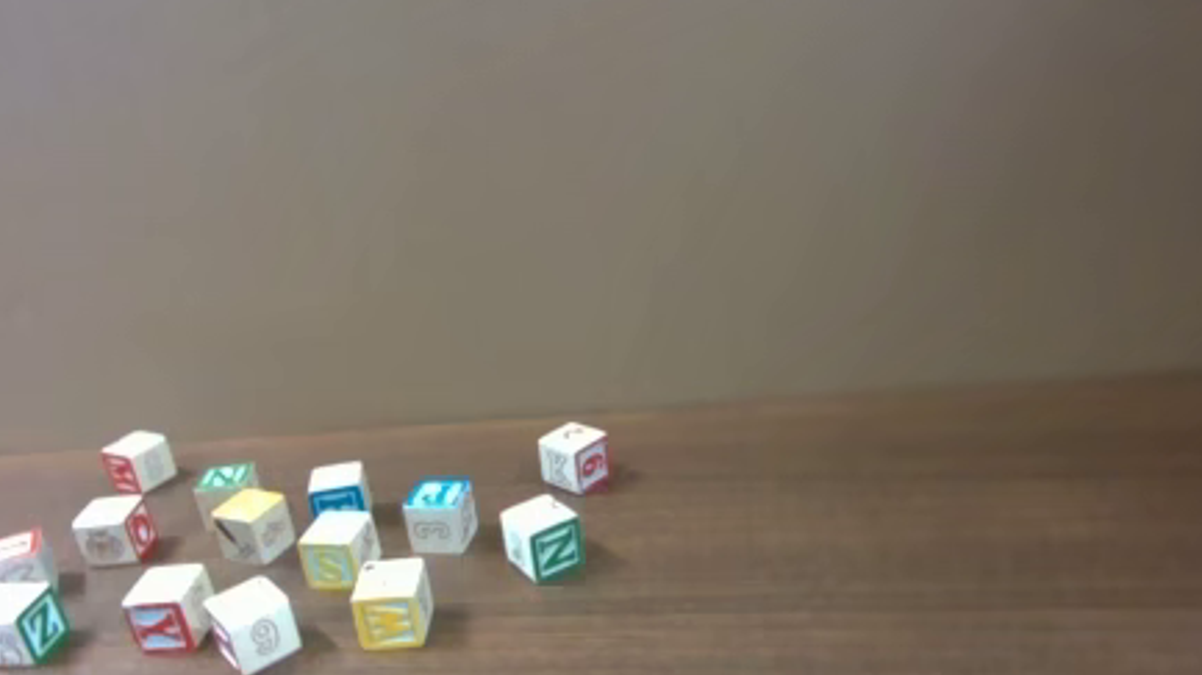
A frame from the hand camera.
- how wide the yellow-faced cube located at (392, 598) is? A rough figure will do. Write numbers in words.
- Thirty-six millimetres.
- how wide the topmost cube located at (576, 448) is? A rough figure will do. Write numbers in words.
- Forty-one millimetres.
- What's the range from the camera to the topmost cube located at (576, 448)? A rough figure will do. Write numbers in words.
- Five hundred twenty-five millimetres.
